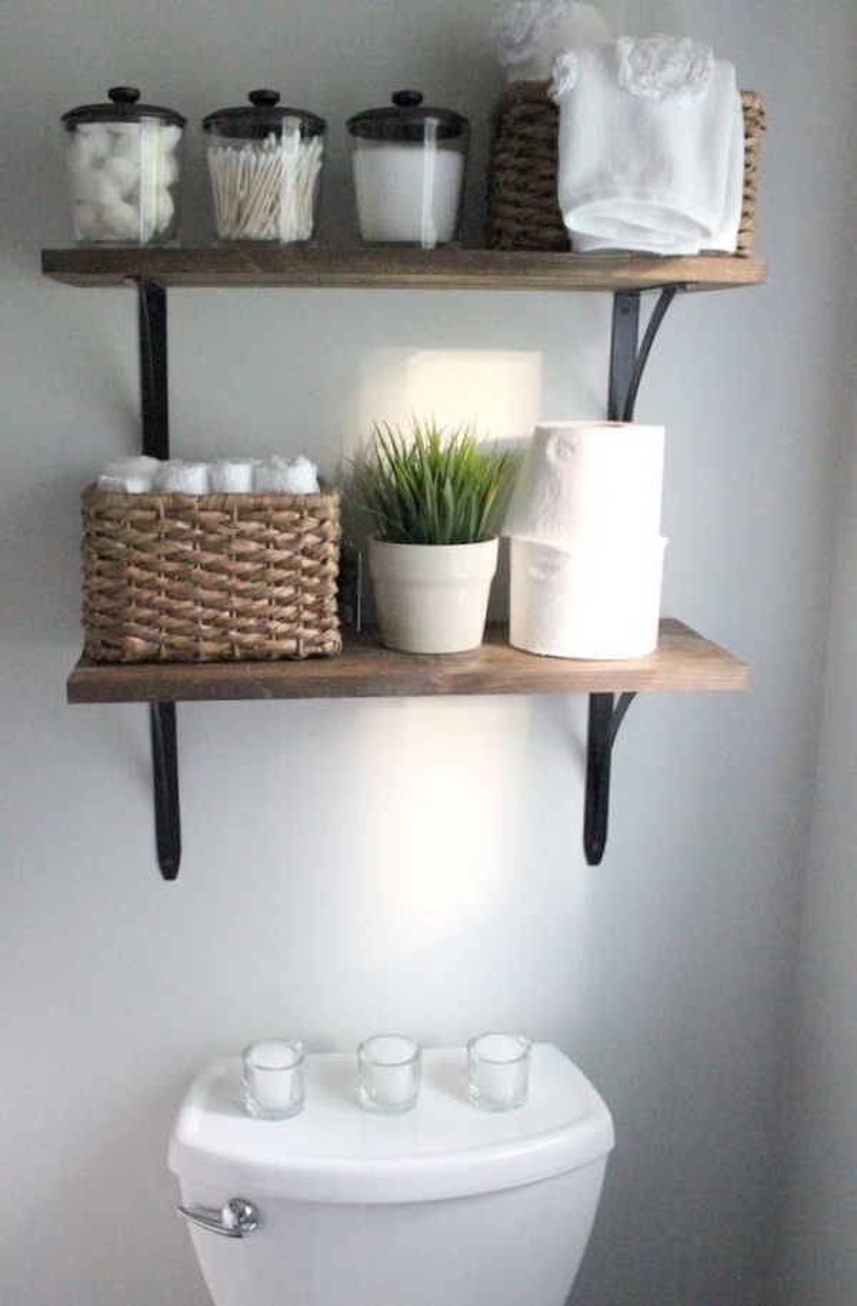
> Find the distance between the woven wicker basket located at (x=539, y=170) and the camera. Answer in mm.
1647mm
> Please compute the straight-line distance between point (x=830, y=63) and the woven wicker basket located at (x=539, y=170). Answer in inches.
13.8in
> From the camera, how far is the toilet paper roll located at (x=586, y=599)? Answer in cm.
171.7cm
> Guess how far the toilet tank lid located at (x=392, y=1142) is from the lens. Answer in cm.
181.5cm
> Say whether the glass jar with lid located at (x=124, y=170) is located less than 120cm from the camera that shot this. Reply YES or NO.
NO
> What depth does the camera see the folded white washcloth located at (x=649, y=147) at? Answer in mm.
1595mm
